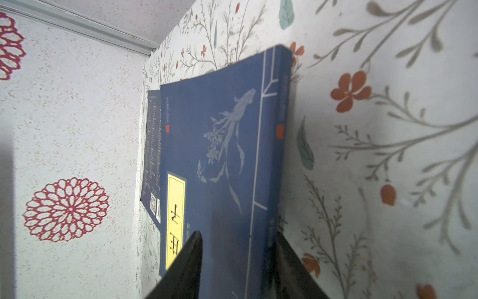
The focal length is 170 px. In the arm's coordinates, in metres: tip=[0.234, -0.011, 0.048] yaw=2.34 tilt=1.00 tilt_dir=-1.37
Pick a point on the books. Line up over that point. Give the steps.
Books: at (220, 155)
Where the gripper would land: (245, 238)
Gap right in the picture ~ -0.023 m
Gap up in the picture ~ 0.045 m
Picture right, in the arm's axes = (cos(yaw), sin(yaw)) = (cos(2.34), sin(2.34)) = (-0.696, 0.718)
Picture up, in the arm's axes = (-sin(yaw), cos(yaw)) = (-0.718, -0.696)
Move = gap right * picture right + gap up * picture up = -0.023 * (-0.696, 0.718) + 0.045 * (-0.718, -0.696) = (-0.016, -0.048) m
Goal = tip + move = (0.234, -0.011) + (-0.016, -0.048) = (0.218, -0.059) m
Length of the move = sqrt((-0.016)**2 + (-0.048)**2) = 0.051 m
Lined up to begin with (within 0.02 m)? 0.051 >= 0.02, so no
